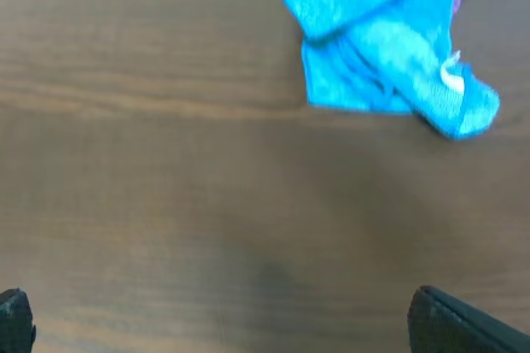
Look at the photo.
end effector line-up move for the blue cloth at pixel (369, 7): right by 12cm and up by 6cm
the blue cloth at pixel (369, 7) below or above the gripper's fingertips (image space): above
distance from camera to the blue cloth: 31cm
